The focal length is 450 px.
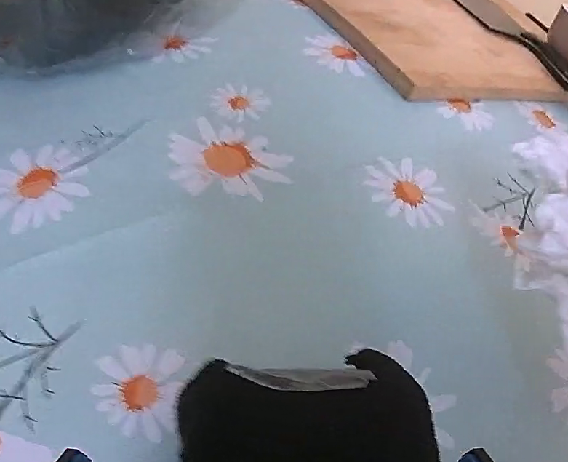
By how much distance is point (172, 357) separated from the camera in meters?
0.171

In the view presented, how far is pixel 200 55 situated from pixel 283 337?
0.217 m

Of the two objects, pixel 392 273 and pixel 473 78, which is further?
pixel 473 78

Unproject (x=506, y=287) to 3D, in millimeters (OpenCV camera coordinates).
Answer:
(125, 26, 229)

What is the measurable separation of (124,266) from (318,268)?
8.9 cm

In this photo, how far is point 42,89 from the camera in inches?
10.25

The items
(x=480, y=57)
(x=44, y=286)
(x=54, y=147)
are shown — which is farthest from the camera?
(x=480, y=57)

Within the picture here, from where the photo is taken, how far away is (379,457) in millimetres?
117

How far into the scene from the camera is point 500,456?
169mm

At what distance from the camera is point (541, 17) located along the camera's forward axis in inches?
29.68

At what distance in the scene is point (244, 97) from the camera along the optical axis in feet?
0.914

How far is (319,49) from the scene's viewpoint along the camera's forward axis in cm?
33.5

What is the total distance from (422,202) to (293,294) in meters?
0.103

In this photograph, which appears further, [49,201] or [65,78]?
[65,78]

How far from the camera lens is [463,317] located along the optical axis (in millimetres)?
210

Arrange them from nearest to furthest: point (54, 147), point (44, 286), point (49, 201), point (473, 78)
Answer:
point (44, 286) < point (49, 201) < point (54, 147) < point (473, 78)

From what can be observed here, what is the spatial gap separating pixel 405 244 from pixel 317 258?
0.051m

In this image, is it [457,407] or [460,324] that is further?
[460,324]

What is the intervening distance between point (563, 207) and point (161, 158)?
0.635ft

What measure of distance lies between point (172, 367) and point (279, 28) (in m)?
0.289

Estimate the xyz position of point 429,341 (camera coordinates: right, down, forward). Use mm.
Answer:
(69, 50, 198)

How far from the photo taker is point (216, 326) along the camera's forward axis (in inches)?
7.20

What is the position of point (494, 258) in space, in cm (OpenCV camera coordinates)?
(12.1, 1.1, 23.9)
